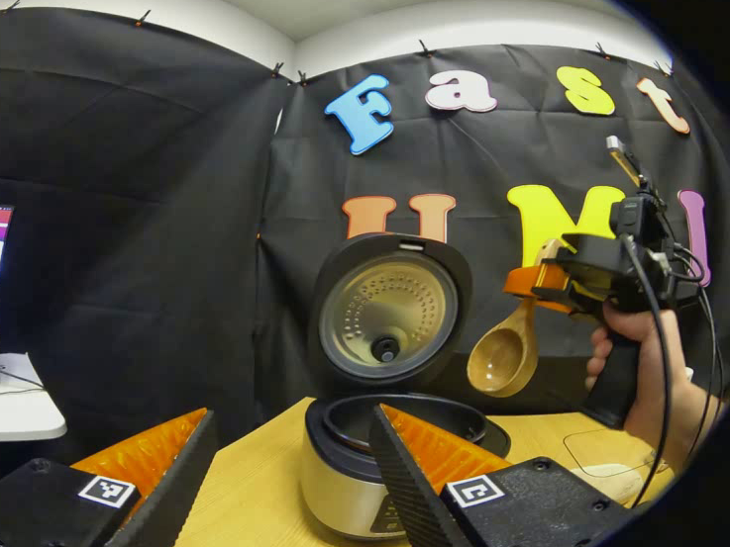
Looking at this photo, what's the depth of the spot at pixel (164, 282) (metres)?
Answer: 0.711 metres.
What's the camera's distance to the spot at pixel (100, 355) (metres)?
Answer: 0.539 metres.
From where the camera is, is the spot at pixel (72, 178) the more distant one compared to the spot at pixel (277, 177)?
Answer: No.
please estimate depth for the spot at pixel (262, 144)
(Unit: metres)
Answer: 1.021 metres.
Which one is more in the foreground, the spot at pixel (357, 50) or the spot at pixel (240, 298)?
Answer: The spot at pixel (240, 298).
What's the 3D distance the spot at pixel (240, 298) to the spot at pixel (100, 355) (metres)?
Answer: 0.475 metres.
Checking: how far is the spot at pixel (262, 144) from the spot at pixel (357, 50) (metres)?
Answer: 0.712 metres.
